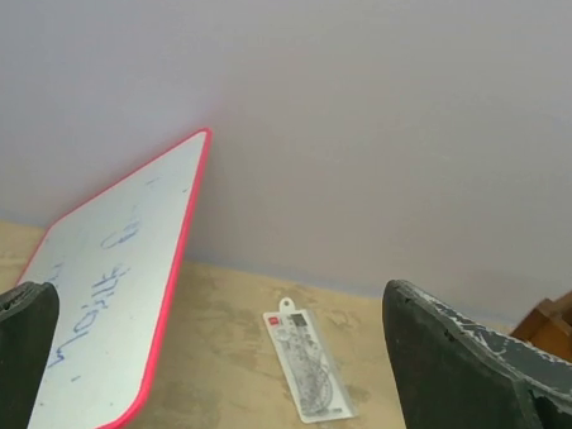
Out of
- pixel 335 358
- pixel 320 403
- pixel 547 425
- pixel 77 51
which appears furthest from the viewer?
pixel 335 358

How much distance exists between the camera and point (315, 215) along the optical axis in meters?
0.792

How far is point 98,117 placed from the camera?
67.7cm

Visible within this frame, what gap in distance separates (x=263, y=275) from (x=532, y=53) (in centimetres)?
47.9

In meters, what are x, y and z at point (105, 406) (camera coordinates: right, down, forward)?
(-0.125, 0.132, 0.367)

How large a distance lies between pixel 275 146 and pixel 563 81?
0.357 m

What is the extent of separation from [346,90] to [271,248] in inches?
10.99

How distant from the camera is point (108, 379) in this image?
392 mm

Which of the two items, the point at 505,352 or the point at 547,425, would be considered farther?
the point at 505,352

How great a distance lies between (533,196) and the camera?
0.782 metres

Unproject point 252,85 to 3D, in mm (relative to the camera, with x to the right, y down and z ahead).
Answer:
(-42, -157, 658)

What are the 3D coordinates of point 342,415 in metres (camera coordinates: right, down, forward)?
(0.070, 0.258, 0.710)

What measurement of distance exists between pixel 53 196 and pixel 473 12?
23.40 inches

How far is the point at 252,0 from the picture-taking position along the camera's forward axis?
0.594 meters

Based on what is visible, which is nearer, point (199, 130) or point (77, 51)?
point (77, 51)

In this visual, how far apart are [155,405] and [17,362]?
55.9 centimetres

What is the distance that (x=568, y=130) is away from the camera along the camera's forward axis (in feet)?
2.349

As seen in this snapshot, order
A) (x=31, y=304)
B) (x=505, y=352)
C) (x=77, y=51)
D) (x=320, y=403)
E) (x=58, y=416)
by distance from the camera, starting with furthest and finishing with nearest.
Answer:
(x=320, y=403) > (x=77, y=51) > (x=58, y=416) > (x=31, y=304) > (x=505, y=352)

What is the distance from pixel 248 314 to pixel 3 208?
1.288 feet

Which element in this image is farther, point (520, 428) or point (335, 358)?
point (335, 358)

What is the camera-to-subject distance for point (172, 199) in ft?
1.870

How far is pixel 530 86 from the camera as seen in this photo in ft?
2.213

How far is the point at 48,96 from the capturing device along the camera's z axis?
2.153ft
